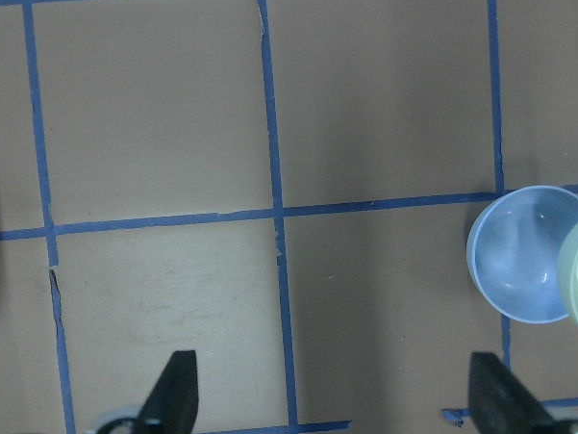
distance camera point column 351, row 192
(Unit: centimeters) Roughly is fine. 48 centimeters.
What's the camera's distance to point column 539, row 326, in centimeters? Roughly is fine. 50 centimeters.
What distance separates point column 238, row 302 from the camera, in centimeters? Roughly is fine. 48 centimeters.
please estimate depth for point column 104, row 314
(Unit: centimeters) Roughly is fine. 48 centimeters.
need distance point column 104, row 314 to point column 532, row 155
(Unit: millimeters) 493 millimeters.
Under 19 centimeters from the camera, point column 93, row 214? No.
